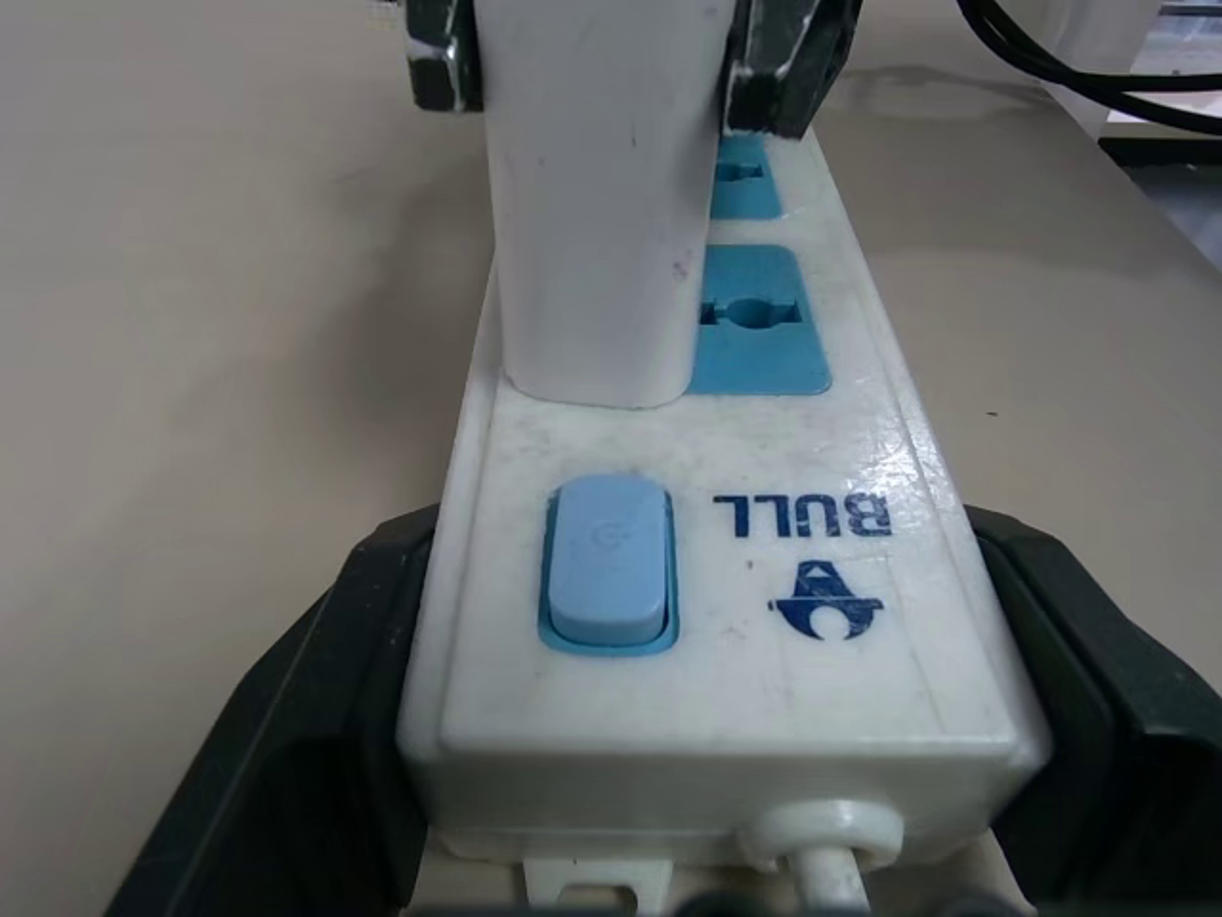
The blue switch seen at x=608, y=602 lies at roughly sixty-eight millimetres from the camera.
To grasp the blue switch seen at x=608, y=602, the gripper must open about twelve millimetres.
